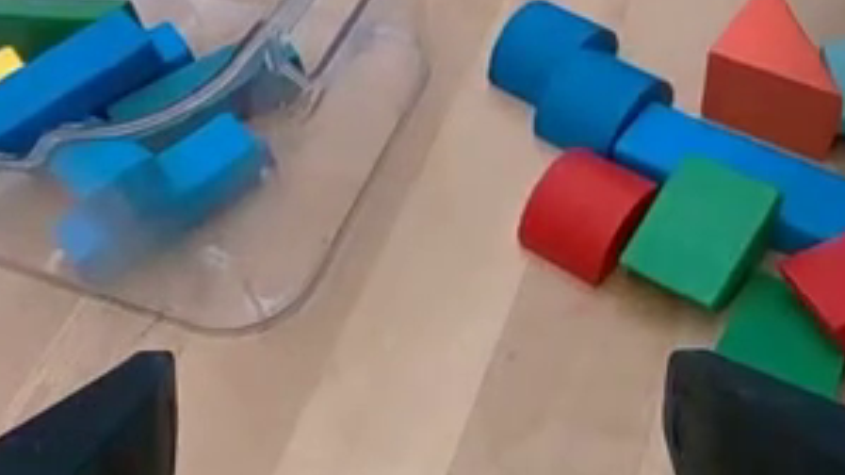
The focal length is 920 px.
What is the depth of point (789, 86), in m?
0.27
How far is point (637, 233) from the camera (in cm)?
25.7
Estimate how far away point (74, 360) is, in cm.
29.3
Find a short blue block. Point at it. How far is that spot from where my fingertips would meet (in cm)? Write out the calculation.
Where the fingertips would meet: pixel (414, 407), depth ~ 11.0 cm
Short blue block: pixel (544, 35), depth ~ 31.1 cm
Ahead = object depth - fingertip depth = 31.1 - 11.0 = 20.1 cm
Right of the fingertips ~ 6.3 cm
Down from the fingertips ~ -9.1 cm
Distance = sqrt(ahead**2 + right**2 + down**2) = sqrt(20.1**2 + 6.3**2 + (-9.1)**2) = 22.9 cm
